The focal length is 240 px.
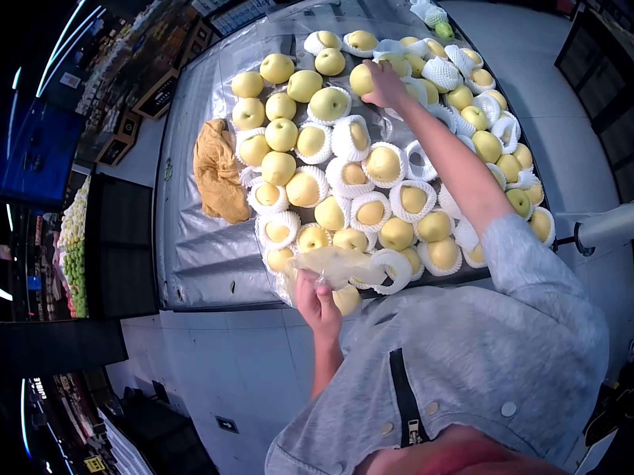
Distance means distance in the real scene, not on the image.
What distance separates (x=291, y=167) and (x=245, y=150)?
0.121 m

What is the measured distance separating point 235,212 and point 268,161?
0.626 ft

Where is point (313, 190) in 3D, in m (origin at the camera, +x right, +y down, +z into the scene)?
(-0.009, -0.109, 0.562)

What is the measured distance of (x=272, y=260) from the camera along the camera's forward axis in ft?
2.099

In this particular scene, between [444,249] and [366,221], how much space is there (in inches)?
7.95

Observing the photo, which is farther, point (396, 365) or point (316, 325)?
point (316, 325)

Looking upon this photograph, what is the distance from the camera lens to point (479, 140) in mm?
462

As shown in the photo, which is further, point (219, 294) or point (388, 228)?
point (219, 294)

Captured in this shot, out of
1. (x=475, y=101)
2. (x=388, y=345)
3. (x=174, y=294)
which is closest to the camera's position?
(x=388, y=345)

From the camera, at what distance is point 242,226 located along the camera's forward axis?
73.7 cm

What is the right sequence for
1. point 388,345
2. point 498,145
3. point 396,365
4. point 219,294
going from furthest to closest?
point 219,294 → point 498,145 → point 388,345 → point 396,365

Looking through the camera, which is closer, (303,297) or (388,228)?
(303,297)

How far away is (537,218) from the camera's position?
1.400 feet

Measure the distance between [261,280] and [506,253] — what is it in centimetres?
69.5

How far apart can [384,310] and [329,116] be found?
1.489ft

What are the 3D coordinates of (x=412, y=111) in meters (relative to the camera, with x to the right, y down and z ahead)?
(0.162, -0.223, 0.362)

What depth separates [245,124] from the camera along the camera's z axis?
1.777ft

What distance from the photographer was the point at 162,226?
1008 mm

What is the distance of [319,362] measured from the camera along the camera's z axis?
0.396 metres

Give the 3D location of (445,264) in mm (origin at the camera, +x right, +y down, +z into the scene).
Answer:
(304, 63, 523)

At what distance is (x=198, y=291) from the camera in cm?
88.1

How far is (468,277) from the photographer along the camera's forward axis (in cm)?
53.9

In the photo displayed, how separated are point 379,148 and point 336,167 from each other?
10.9cm
